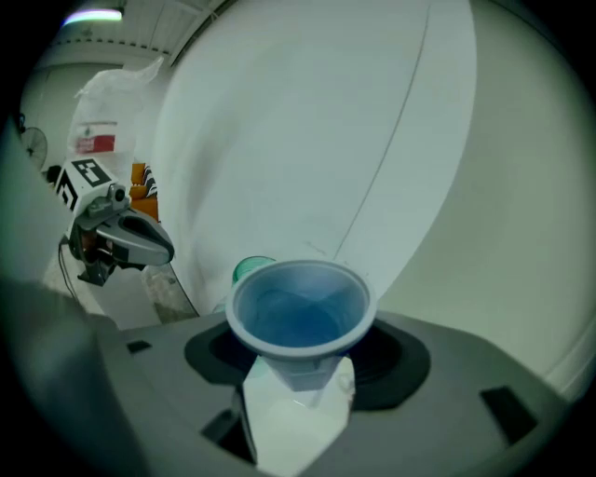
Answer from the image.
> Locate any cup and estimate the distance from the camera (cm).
x=301, y=313, 10.1 cm
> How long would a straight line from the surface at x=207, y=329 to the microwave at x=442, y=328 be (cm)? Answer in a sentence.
I can't spot any microwave.
